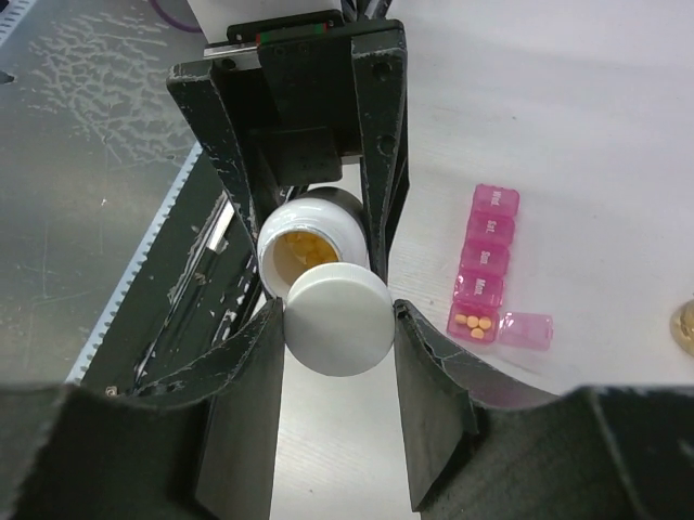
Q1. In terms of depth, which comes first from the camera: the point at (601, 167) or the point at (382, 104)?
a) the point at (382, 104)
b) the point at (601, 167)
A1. a

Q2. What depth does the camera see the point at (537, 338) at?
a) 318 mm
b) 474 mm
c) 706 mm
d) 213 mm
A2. a

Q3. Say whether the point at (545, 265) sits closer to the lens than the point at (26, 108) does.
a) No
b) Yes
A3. b

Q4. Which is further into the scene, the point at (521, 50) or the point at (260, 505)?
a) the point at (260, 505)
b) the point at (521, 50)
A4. b

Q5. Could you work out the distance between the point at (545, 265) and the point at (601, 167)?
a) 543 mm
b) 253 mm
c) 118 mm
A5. c

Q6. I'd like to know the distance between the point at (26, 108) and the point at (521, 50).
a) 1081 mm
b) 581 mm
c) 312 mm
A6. b

